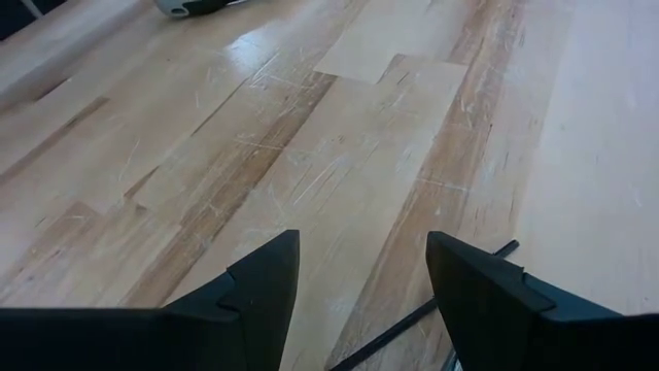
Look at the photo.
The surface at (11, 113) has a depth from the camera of 9 in.
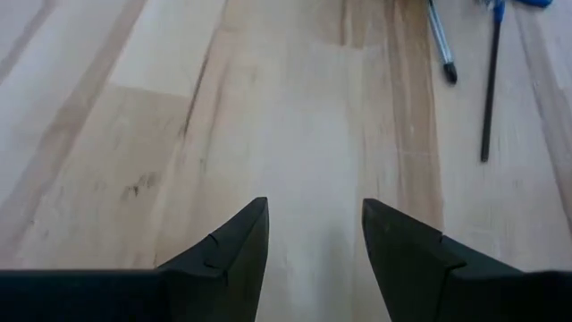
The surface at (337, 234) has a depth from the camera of 5 in.
